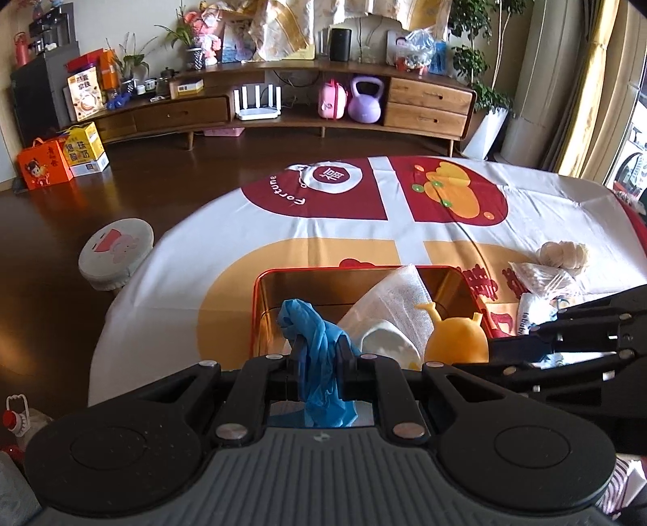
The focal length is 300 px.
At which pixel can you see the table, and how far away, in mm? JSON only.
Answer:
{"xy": [170, 283], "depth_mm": 311}

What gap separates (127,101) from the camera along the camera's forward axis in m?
1.361

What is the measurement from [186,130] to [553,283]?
5.843 ft

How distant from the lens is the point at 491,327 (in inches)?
11.01

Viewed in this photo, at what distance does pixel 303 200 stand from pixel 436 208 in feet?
0.664

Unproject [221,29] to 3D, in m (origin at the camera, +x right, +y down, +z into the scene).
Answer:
(-0.579, -1.410, 1.291)

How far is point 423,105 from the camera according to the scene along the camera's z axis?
1435mm

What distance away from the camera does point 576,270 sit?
1.040 feet

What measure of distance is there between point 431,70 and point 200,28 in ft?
4.609

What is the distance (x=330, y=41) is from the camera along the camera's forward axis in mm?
1374

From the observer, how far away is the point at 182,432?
0.178ft

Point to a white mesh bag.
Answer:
[400, 295]

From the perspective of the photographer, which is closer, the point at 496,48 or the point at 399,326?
the point at 399,326

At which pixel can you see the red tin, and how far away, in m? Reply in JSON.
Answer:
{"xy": [259, 300], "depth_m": 0.239}

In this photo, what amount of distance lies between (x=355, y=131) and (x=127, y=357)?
187.4cm

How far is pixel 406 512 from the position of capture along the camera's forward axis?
37 millimetres

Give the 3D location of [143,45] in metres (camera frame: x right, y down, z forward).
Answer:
(-1.129, -1.426, 1.279)

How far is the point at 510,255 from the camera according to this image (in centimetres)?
37.3

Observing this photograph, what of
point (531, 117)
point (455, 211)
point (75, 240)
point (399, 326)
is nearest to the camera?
point (399, 326)

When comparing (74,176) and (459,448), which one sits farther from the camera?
(74,176)

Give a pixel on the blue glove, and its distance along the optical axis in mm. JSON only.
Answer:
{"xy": [320, 344], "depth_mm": 135}
